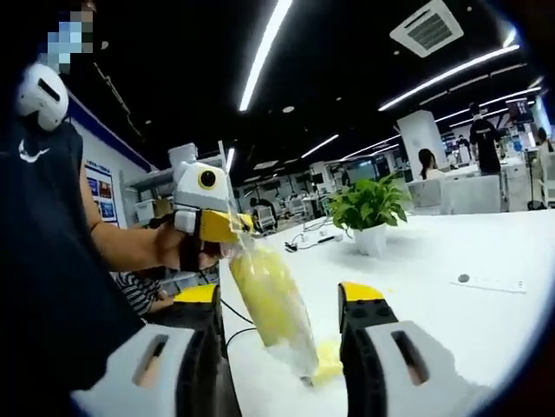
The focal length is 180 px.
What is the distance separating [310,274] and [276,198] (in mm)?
5058

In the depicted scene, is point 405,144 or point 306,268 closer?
point 306,268

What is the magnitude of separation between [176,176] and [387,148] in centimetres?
592.7

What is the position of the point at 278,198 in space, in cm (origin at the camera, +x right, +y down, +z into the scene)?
(-1.5, -23.7, 573.8)

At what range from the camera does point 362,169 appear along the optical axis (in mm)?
5203

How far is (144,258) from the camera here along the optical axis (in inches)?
9.60

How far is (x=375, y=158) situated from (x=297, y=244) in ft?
17.055

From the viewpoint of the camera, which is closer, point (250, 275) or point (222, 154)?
point (250, 275)

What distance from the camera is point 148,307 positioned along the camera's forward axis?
849mm

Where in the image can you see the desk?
(451, 313)

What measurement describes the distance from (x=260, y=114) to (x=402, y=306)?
361.2cm

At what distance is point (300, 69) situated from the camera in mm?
2161

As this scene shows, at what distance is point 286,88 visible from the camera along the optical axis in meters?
2.582

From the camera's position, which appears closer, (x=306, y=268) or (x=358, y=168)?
(x=306, y=268)

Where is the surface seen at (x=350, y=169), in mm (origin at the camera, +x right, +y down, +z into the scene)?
(2248, -1138, 5372)

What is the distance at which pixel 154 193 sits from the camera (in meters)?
2.771

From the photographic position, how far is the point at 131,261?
236 mm

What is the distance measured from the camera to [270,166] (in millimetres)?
5793
